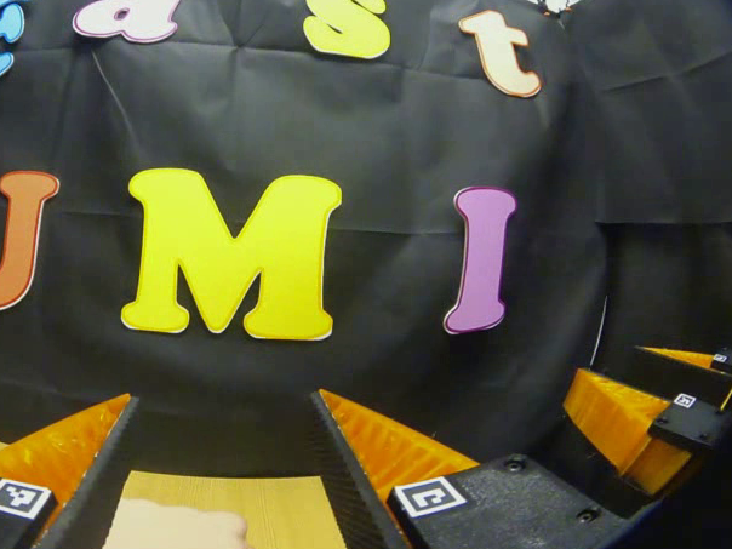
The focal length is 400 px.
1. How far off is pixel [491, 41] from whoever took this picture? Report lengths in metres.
Maybe 0.753 m.
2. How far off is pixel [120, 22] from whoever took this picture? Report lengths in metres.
Maybe 0.451 m.
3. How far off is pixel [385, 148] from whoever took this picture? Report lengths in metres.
Maybe 0.641 m.
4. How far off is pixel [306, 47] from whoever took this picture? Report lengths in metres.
Maybe 0.589 m.
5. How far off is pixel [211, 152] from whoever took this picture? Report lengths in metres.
Maybe 0.533 m.
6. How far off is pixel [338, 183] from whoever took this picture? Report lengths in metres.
Maybe 0.605 m.
